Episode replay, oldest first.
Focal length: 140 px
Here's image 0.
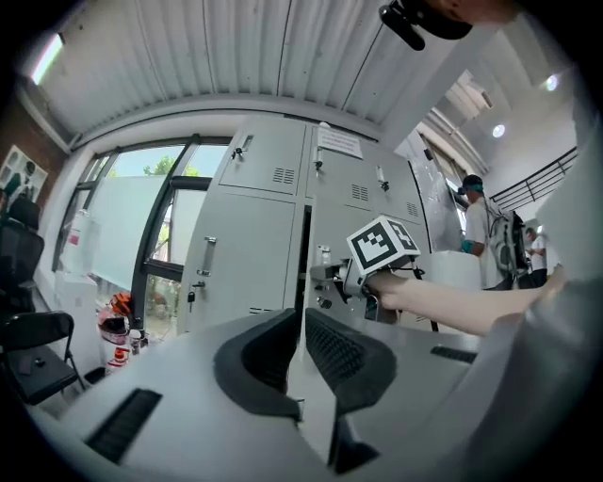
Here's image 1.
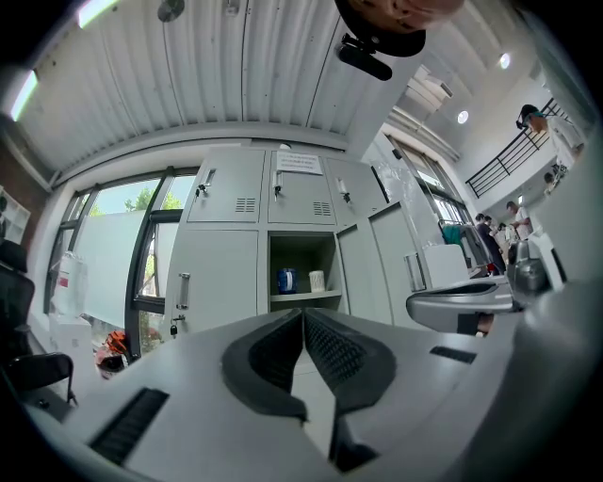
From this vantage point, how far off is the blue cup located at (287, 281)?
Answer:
approx. 482 millimetres
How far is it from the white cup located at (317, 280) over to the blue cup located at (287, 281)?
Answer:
approx. 110 millimetres
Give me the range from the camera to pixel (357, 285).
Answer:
approx. 425 millimetres
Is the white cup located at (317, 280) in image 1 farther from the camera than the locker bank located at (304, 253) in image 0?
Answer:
yes
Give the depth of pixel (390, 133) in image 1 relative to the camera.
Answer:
approx. 2955 millimetres
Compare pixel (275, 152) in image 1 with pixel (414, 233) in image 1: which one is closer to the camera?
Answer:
pixel (414, 233) in image 1
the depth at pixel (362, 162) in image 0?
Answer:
approx. 557 millimetres
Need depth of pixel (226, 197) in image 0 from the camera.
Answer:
approx. 402 millimetres
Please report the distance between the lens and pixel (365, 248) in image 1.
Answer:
approx. 411 millimetres
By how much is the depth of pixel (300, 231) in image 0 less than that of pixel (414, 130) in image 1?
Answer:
2568 millimetres
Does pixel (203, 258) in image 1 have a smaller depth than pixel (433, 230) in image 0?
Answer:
yes
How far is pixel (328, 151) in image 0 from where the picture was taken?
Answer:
approx. 536 millimetres
